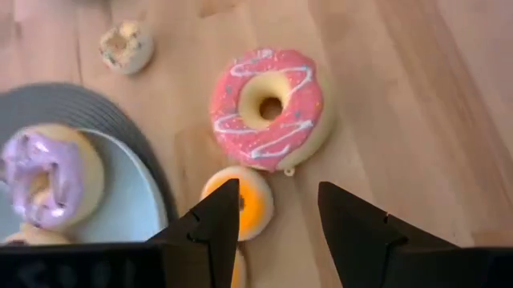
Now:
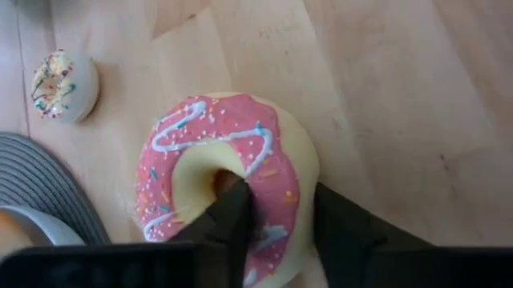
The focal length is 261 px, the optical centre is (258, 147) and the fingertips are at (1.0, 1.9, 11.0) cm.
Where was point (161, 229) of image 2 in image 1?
[228, 122]
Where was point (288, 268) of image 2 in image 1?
[307, 149]
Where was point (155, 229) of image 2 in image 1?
[223, 122]
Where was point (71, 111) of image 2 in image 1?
[133, 63]
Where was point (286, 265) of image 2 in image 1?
[307, 145]
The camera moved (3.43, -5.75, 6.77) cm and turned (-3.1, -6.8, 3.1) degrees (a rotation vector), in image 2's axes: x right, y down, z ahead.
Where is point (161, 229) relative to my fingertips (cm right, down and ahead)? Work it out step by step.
In image 1: (228, 122)
Lens distortion: small
Without the rotation = (228, 122) rotated by (3.1, 6.8, -3.1) degrees = (257, 109)
Disparity in y = 109 − 229 = -120 px
Pixels from centre = 109 − 147 = -38 px
Depth = (focal length × move down − pixels from centre × move ahead) ÷ disparity = (261 × (-5.75) − (-38) × 6.77) ÷ (-120) = (-1500.75 − (-257.26)) ÷ (-120) = -1243.49 ÷ (-120) = 10.4 cm
Right of the camera = (x − centre x) × depth ÷ focal length = (161 − 258) × 10.4 ÷ 261 = -3.9 cm
Down from the camera = (y − centre y) × depth ÷ focal length = (229 − 147) × 10.4 ÷ 261 = 3.3 cm
Offset = (right, down, depth) − fingertips = (-3.9, 3.3, 10.4) − (1.0, 1.9, 11.0) = (-4.9, 1.4, -0.6) cm
Is that point where the fingertips would close? maybe
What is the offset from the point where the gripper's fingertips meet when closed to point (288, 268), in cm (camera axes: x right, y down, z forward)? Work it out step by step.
In image 1: (307, 149)
Lens distortion: small
Without the rotation = (307, 149) rotated by (3.1, 6.8, -3.1) degrees = (340, 131)
Disparity in y = 131 − 268 = -137 px
Pixels from centre = 131 − 147 = -16 px
Depth = (focal length × move down − pixels from centre × move ahead) ÷ disparity = (261 × (-5.75) − (-16) × 6.77) ÷ (-137) = (-1500.75 − (-108.32)) ÷ (-137) = -1392.43 ÷ (-137) = 10.2 cm
Right of the camera = (x − centre x) × depth ÷ focal length = (288 − 258) × 10.2 ÷ 261 = 1.2 cm
Down from the camera = (y − centre y) × depth ÷ focal length = (268 − 147) × 10.2 ÷ 261 = 4.7 cm
Offset = (right, down, depth) − fingertips = (1.2, 4.7, 10.2) − (1.0, 1.9, 11.0) = (0.2, 2.8, -0.8) cm
Is that point where the fingertips would close? no
